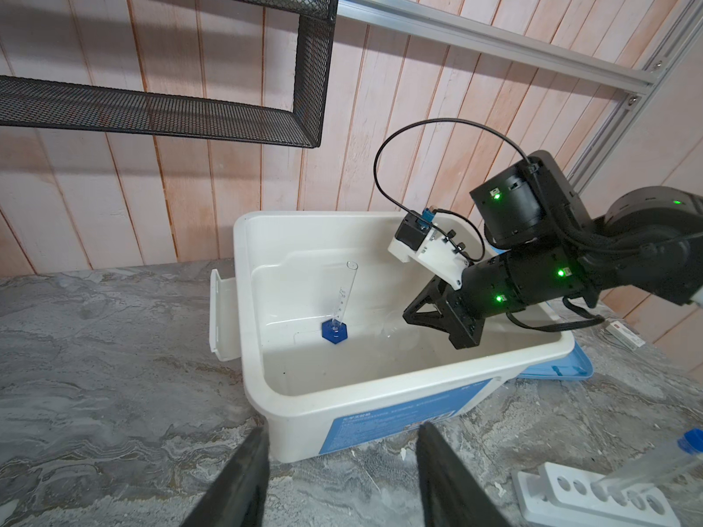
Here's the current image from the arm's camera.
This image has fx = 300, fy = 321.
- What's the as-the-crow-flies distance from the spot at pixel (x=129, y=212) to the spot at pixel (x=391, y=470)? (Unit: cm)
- 48.5cm.
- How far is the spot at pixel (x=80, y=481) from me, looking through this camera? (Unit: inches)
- 10.6in.
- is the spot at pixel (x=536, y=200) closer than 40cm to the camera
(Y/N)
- Y.
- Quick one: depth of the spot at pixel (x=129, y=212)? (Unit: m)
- 0.427m.
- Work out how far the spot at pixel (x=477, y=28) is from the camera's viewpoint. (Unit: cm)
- 42.4cm.
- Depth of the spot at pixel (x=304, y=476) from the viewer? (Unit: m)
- 0.314m.
